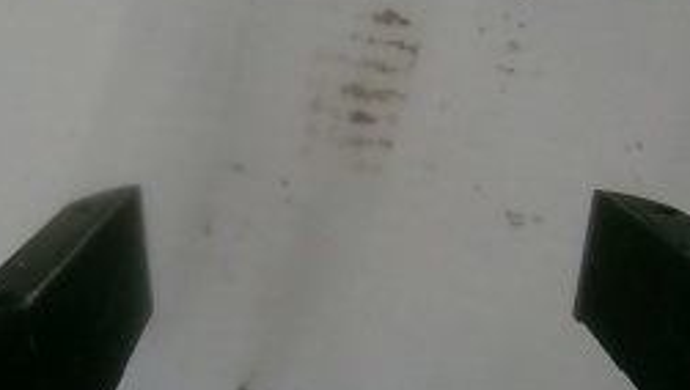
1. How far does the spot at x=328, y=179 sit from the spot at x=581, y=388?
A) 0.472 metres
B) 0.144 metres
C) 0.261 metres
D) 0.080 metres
B
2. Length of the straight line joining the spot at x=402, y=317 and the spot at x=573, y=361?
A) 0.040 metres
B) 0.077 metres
B
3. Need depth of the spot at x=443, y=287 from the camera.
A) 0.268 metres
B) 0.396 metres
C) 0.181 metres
A
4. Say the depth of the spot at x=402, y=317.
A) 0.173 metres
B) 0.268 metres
B
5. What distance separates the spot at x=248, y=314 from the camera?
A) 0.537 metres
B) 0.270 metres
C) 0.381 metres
B
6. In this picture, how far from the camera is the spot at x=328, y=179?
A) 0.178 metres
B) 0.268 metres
B
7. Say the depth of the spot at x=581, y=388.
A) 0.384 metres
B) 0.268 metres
B
